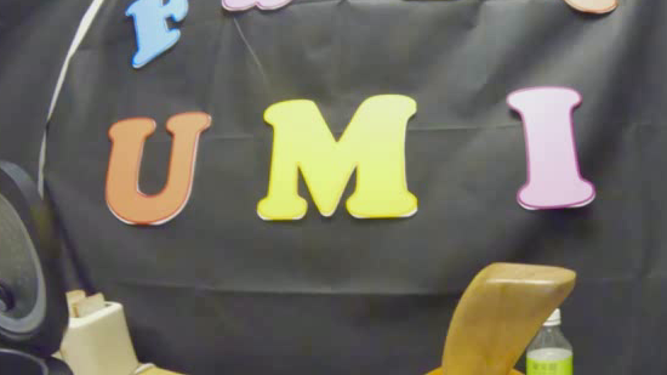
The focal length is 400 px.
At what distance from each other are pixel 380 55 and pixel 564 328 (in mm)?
801

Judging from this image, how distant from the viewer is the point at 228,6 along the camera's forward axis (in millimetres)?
992

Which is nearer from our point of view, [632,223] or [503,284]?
[503,284]

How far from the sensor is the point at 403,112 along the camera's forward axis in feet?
2.73

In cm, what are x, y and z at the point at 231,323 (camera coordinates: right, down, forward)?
(-25.7, 33.6, 83.1)

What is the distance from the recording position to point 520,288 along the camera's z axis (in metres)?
0.09

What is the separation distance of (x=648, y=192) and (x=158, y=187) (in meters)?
1.13

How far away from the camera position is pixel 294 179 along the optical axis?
0.86 metres

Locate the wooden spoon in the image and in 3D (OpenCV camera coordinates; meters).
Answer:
(491,344), at (0.043, 0.051, 0.095)

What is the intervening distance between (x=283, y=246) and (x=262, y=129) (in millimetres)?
304

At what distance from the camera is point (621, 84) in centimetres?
66.3

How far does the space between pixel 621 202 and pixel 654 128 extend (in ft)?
0.71

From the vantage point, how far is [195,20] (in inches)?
39.78

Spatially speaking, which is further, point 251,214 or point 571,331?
point 251,214

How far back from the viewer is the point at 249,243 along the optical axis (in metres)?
0.85

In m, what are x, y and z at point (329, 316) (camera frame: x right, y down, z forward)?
(-0.021, 0.302, 0.785)

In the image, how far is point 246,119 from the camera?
908 mm

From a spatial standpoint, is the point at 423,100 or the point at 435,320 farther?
the point at 423,100
